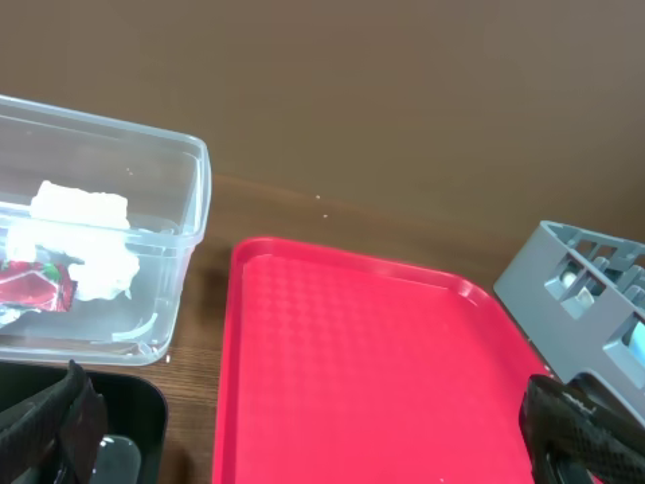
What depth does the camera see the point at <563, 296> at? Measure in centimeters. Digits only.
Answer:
43.5
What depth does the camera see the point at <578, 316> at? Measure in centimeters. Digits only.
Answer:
41.5
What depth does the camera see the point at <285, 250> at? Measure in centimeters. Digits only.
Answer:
45.6
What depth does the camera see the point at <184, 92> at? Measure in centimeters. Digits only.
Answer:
53.1
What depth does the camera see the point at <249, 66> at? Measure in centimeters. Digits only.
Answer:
52.8
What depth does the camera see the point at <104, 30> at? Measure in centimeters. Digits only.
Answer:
48.4
